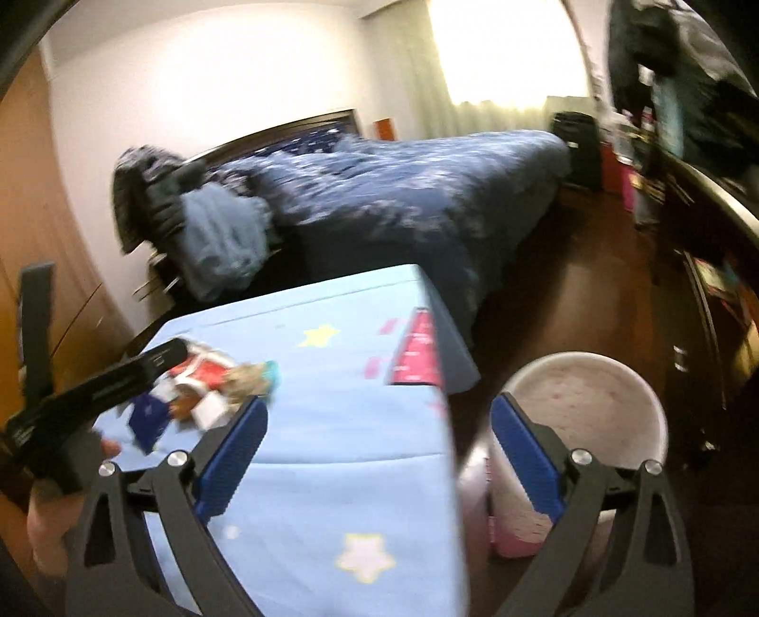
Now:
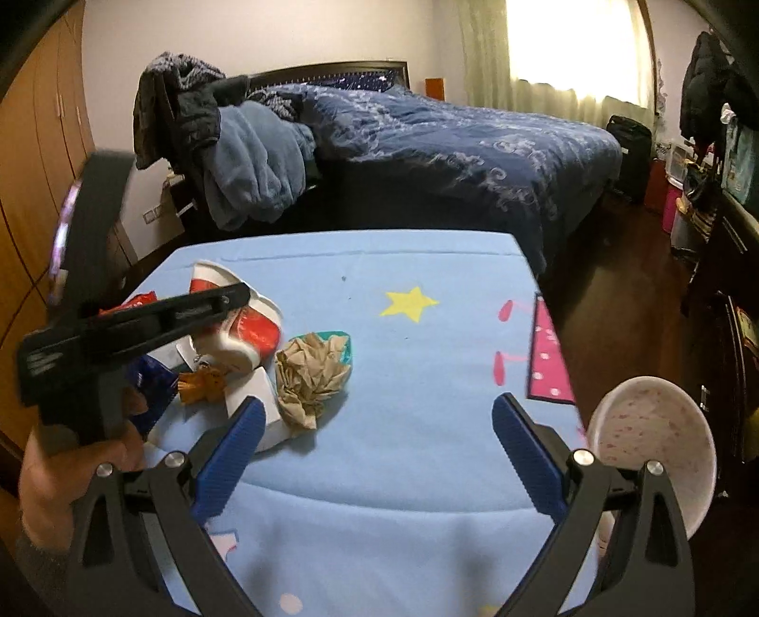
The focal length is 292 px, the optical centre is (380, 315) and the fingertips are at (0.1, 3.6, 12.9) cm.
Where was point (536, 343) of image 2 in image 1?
[403, 345]
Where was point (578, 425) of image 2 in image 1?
[429, 400]
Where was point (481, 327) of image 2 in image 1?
[367, 342]
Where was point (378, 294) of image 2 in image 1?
[299, 333]
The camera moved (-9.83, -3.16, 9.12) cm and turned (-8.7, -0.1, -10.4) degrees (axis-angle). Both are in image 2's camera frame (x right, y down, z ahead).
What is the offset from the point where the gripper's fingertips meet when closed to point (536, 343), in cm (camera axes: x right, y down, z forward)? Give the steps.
Same point in image 1: (403, 345)
Lens distortion: too large to triangulate
Depth ≈ 20.7 cm
Right of the camera ≈ 12.3 cm
Down from the camera ≈ 2.2 cm
Offset = (right, down, depth) − fingertips = (12.3, 2.2, 20.7) − (0.1, 3.6, 12.9) = (12.2, -1.4, 7.8) cm
Would closing now pinch that exact spot? no
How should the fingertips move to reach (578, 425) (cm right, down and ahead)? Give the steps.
Same point in image 1: (429, 400)
Lens distortion: too large to triangulate
Depth ≈ 15.1 cm
Right of the camera ≈ 13.1 cm
Down from the camera ≈ 7.3 cm
Offset = (right, down, depth) − fingertips = (13.1, 7.3, 15.1) − (0.1, 3.6, 12.9) = (13.0, 3.7, 2.2) cm
Would closing now pinch that exact spot? no
